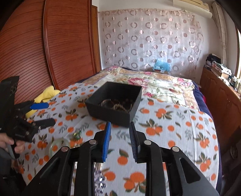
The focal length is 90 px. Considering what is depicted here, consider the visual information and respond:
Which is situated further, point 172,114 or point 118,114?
point 172,114

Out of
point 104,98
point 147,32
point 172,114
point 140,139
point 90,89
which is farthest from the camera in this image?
point 147,32

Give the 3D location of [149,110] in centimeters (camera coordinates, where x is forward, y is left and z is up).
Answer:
(27.9, -9.1, -2.6)

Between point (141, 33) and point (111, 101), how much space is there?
6.292ft

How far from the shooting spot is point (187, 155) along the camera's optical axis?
145mm

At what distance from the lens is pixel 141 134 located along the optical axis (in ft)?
0.315

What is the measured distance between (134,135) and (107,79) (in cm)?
111.9

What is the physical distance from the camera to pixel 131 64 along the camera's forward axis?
2.019 metres

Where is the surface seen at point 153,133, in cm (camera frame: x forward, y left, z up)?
(21.2, -8.2, -7.8)

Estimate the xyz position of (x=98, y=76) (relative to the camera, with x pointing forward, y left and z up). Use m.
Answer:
(1.161, 0.276, 0.326)

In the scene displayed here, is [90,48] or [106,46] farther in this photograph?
[106,46]

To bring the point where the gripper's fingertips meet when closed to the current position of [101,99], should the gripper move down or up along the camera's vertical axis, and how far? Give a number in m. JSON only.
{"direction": "up", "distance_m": 0.043}

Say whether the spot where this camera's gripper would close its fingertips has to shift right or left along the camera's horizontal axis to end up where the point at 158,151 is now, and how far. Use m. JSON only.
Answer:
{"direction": "right", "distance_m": 0.031}

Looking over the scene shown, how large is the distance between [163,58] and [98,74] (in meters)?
1.417

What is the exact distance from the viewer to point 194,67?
1382 mm

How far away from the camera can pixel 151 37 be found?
1.493m

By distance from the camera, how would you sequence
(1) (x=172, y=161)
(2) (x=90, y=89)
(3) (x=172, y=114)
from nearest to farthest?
1. (1) (x=172, y=161)
2. (3) (x=172, y=114)
3. (2) (x=90, y=89)

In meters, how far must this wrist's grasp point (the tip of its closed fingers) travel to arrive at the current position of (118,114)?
0.082

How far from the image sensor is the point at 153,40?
1526mm

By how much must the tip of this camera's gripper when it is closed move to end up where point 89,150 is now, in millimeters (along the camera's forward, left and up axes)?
(-63, 26, -4)

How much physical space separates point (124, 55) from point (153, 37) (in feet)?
2.619

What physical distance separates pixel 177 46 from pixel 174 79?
941mm

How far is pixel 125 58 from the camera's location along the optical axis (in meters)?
1.992

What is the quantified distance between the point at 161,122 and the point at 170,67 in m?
1.912

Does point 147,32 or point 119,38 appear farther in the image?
point 119,38

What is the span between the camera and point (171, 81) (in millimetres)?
1098

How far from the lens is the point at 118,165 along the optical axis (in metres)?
0.155
